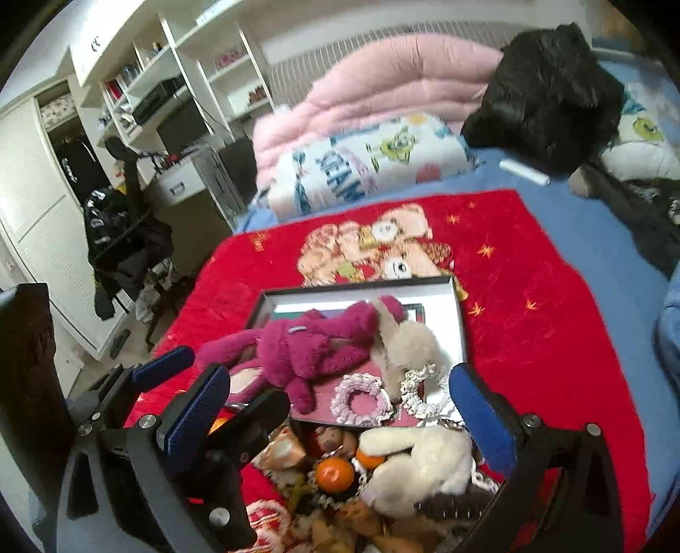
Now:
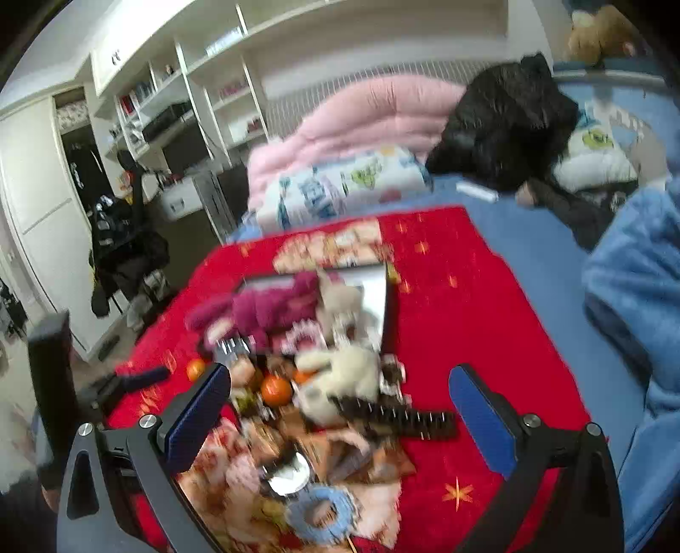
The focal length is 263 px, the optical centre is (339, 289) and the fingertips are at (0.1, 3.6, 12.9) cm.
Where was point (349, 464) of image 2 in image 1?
out of view
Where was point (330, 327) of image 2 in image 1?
[396, 382]
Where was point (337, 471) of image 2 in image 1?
out of view
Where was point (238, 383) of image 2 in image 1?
[284, 467]
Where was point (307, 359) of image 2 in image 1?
[377, 440]
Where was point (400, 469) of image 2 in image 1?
out of view
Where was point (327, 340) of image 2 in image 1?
[393, 398]
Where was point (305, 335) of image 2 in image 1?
[360, 387]
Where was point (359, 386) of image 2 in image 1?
[447, 482]
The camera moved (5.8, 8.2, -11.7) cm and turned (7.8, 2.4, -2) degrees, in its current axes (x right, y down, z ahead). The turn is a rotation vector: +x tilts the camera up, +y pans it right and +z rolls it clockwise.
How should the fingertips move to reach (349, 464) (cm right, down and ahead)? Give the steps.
Match in image 1: out of view, so can't triangulate
Estimated depth ≈ 18.8 cm
Right of the camera ≈ 0.9 cm
Down from the camera ≈ 15.0 cm
From the fingertips = (right, down, depth) - fingertips = (0.9, 15.0, 18.8) - (0.1, 3.6, 12.9) = (0.8, 11.4, 5.9) cm
Between the fingers? no
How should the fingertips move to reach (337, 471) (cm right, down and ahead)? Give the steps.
Match in image 1: out of view, so can't triangulate
Estimated depth ≈ 19.0 cm
Right of the camera ≈ -0.1 cm
Down from the camera ≈ 16.0 cm
From the fingertips = (right, down, depth) - fingertips = (-0.1, 16.0, 19.0) - (0.1, 3.6, 12.9) = (-0.2, 12.4, 6.1) cm
Between the fingers? no
